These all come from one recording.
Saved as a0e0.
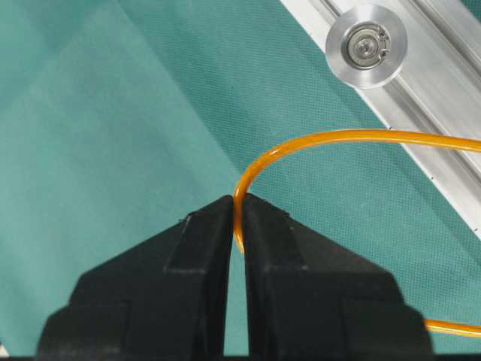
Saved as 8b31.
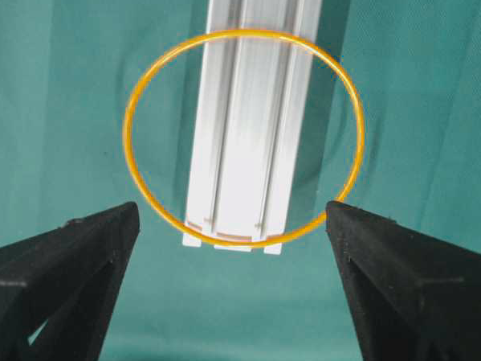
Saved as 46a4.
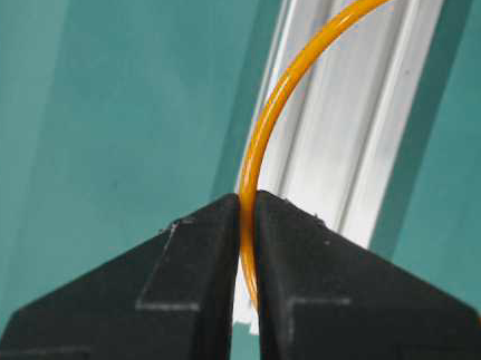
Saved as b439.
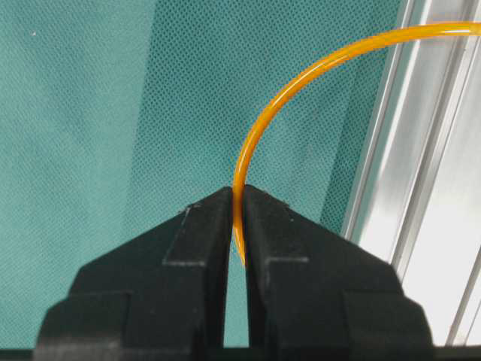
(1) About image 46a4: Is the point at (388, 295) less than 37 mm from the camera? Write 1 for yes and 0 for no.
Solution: 0
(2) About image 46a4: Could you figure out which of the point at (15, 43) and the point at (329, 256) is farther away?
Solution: the point at (15, 43)
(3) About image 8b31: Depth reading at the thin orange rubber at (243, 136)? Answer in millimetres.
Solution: approximately 297 mm
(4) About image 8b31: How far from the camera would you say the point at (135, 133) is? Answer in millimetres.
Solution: approximately 320 mm
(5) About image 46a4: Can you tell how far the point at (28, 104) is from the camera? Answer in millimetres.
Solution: approximately 315 mm
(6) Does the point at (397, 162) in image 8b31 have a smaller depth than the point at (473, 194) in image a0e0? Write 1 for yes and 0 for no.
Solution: 0
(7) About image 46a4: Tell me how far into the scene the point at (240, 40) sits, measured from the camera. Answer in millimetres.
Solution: approximately 315 mm
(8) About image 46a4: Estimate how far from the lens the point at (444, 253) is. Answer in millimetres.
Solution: approximately 354 mm
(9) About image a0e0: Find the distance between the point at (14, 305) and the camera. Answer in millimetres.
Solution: approximately 362 mm
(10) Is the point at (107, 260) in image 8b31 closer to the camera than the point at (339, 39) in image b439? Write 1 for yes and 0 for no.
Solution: 1
